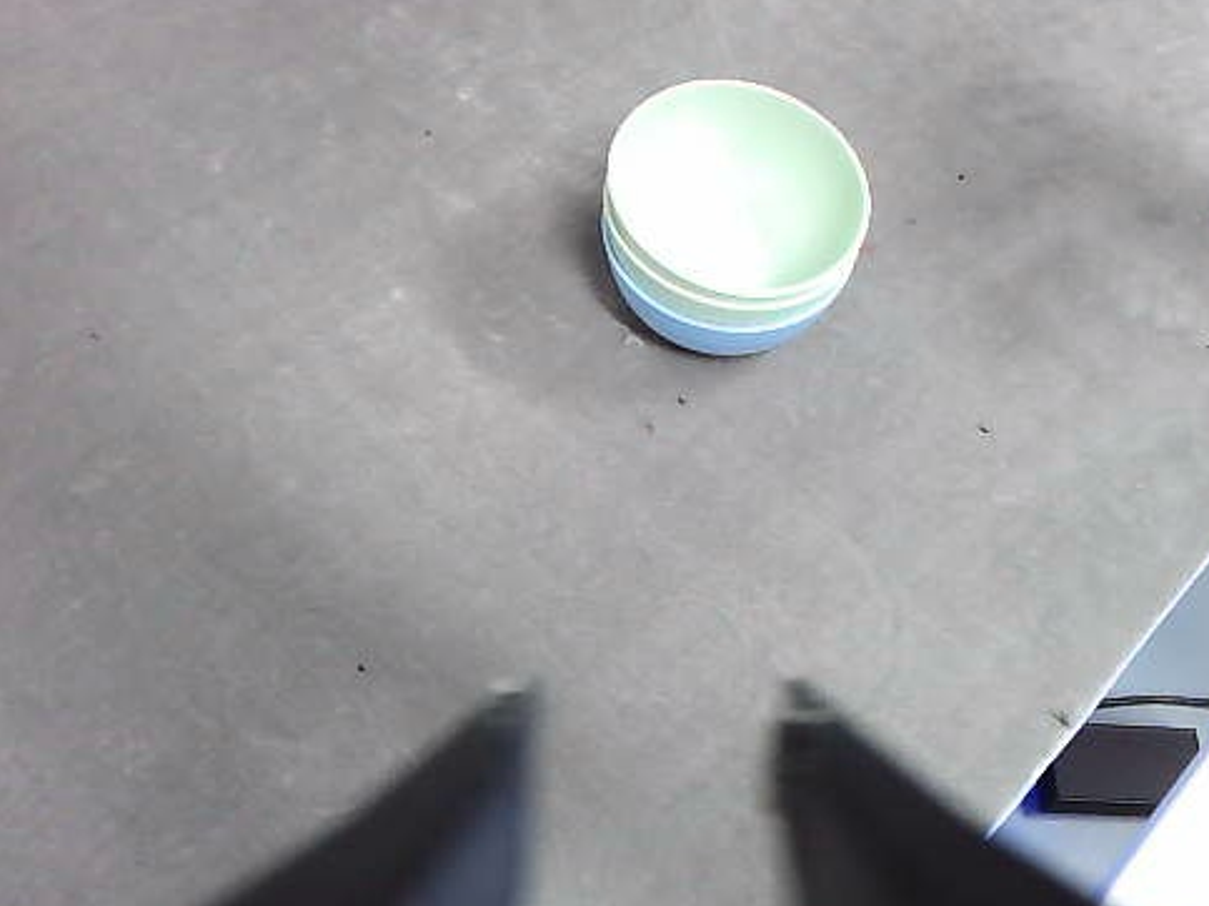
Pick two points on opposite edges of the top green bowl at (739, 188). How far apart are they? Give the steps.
Actual size ≈ 14.1 cm
Edges: (609, 166), (870, 212)
Size in the image = sqrt((870 - 609)^2 + (212 - 166)^2) = 265 px
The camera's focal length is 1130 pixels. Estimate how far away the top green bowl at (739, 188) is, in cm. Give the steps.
Distance = focal length * actual size / size in the image = 1130 * 14.1 / 265 = 60.1 cm
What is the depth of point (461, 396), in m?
0.61
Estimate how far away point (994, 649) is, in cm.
56.3
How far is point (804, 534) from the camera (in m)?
0.58
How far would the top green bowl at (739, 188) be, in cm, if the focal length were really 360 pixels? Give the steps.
Distance = focal length * actual size / size in the image = 360 * 14.1 / 265 = 19.2 cm
